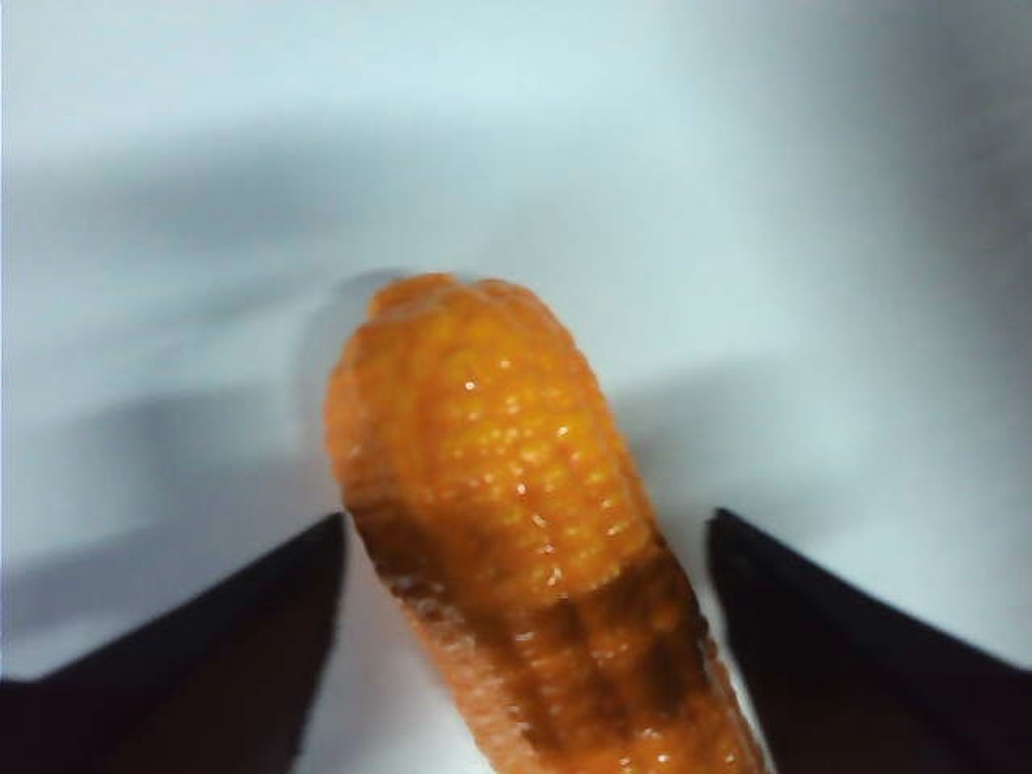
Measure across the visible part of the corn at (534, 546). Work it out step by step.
Actual size ≈ 4.2 cm
Endpoints: (404, 607), (645, 495)
Apparent size = √((645 - 404)² + (607 - 495)²) = 266 px
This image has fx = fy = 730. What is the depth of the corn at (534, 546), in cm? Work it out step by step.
Distance = focal length · actual size / apparent size = 730 · 4.2 / 266 = 11.5 cm
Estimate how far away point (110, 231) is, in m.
0.157
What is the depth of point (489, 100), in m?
0.177
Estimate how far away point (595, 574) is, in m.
0.106
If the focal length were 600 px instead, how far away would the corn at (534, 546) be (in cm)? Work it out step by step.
Distance = focal length · actual size / apparent size = 600 · 4.2 / 266 = 9.5 cm
